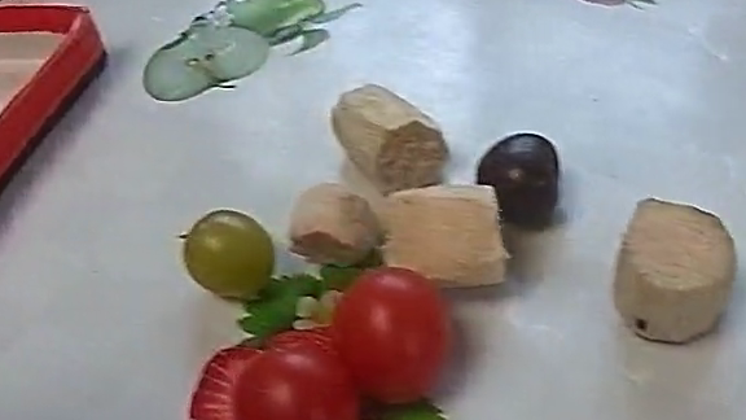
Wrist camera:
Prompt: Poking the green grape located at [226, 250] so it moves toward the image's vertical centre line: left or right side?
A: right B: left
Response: B

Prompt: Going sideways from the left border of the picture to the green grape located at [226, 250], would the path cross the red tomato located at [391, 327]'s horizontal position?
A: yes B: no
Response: B

